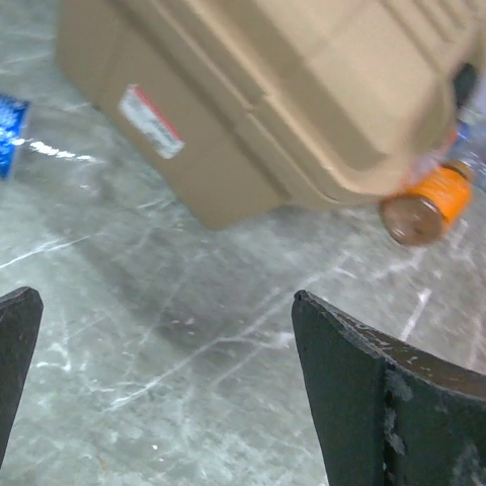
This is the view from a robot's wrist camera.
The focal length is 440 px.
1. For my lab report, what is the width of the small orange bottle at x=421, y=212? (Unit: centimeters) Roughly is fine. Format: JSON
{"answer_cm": 5}
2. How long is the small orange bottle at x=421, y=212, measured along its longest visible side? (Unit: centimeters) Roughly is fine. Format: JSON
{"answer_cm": 10}
